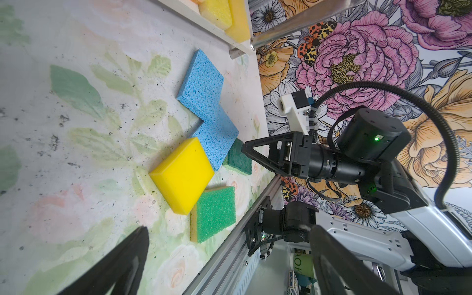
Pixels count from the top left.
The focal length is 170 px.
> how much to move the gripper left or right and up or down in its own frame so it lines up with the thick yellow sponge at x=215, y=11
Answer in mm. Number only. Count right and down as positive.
[-23, -140]
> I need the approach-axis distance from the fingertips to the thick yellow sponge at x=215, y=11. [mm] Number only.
241
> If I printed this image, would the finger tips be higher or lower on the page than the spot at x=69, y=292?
higher
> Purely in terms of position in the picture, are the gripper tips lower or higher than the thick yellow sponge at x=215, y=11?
lower
